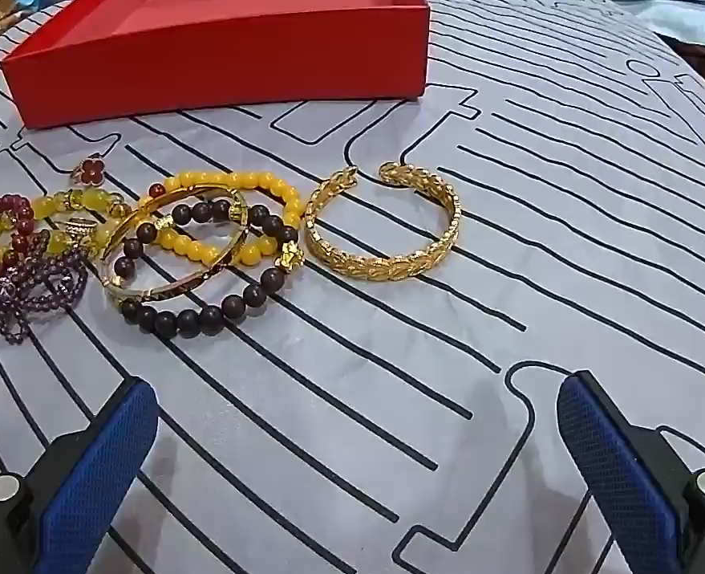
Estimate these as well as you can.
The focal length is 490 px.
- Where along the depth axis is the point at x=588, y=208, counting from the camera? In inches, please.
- Maybe 8 in.
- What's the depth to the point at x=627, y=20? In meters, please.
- It's 0.36 m away.
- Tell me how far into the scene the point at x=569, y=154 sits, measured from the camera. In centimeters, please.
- That's 21 cm.
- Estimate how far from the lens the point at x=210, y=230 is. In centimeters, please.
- The depth is 19 cm.
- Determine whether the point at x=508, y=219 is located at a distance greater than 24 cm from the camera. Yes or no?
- no
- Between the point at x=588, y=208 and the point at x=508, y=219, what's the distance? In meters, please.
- Around 0.04 m.
